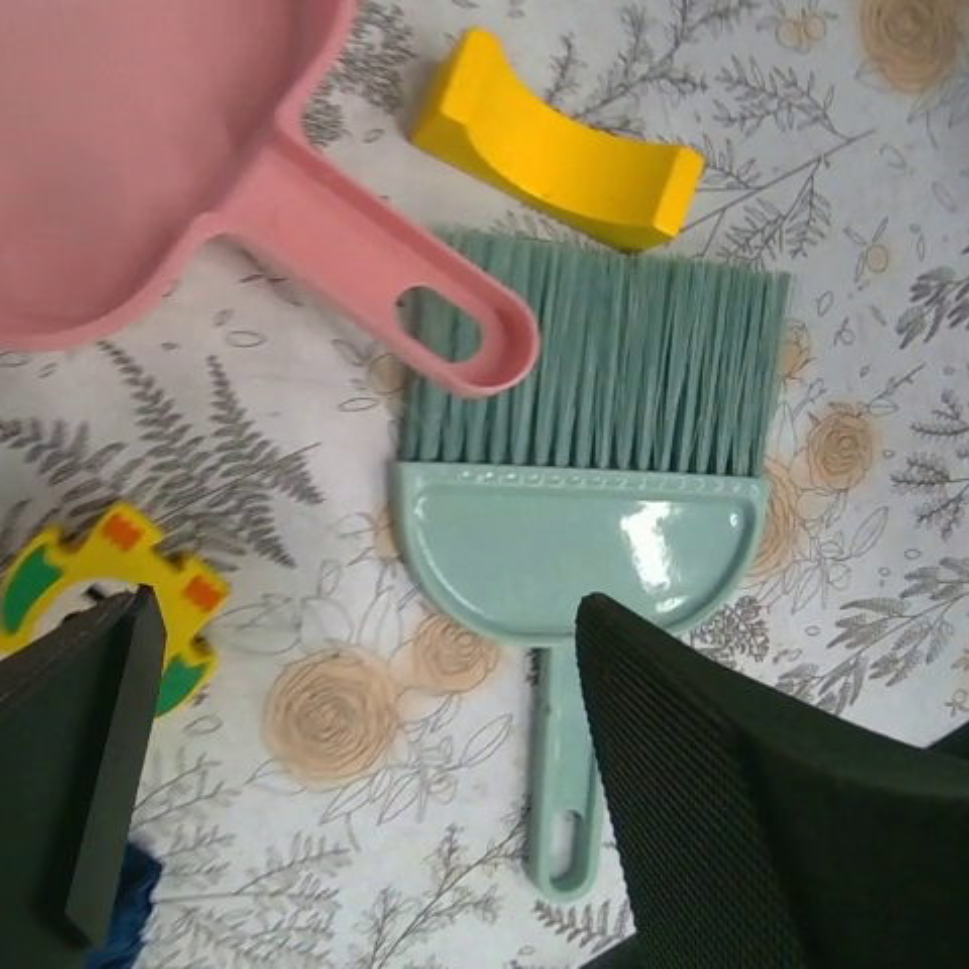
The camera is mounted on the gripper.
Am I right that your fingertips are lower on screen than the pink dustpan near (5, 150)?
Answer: yes
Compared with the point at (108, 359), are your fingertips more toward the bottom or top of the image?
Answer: bottom
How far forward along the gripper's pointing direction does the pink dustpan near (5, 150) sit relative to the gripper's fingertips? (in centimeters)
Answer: 12.1 cm
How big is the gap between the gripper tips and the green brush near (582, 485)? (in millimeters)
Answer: 124 mm
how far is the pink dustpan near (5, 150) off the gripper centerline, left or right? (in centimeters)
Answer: 9.0 cm to the left
